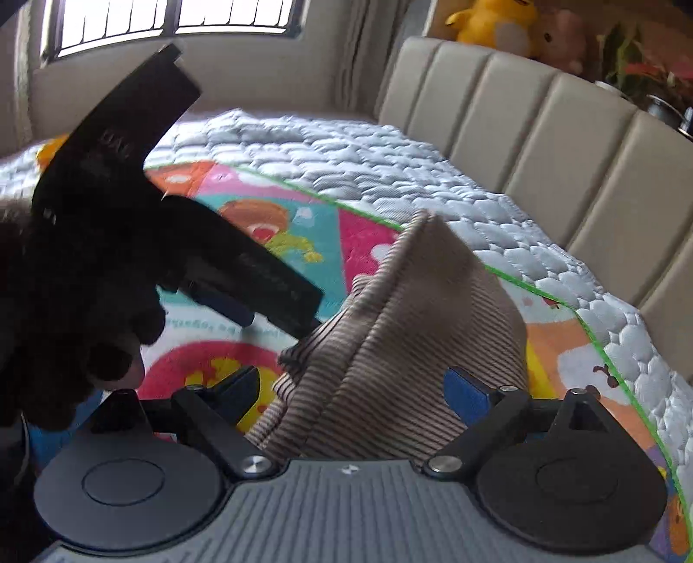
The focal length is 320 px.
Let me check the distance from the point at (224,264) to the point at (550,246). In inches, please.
It's about 23.2 in.
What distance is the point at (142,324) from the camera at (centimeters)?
12.8 cm or so.
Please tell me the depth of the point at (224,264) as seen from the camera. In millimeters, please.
That's 122 mm.
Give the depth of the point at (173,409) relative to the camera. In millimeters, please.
Approximately 80 mm.
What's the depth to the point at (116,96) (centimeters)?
I'd say 7.8 cm.
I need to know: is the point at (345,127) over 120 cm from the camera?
No.
